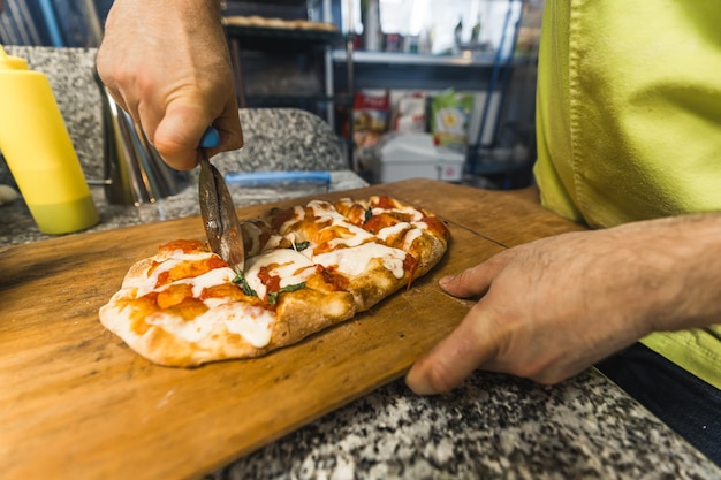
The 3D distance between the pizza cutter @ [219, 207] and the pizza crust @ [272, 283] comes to 3.1 in.
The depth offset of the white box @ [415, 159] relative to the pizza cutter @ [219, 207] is 28.5 in.
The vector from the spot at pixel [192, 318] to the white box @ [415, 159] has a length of 33.8 in.
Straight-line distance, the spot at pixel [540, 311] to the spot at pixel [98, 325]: 11.6 in.
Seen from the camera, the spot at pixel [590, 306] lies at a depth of 9.1 in.
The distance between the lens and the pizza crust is 12.8 in.
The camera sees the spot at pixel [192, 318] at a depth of 11.4 in.
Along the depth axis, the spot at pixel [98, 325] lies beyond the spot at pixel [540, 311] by 2.6 in.
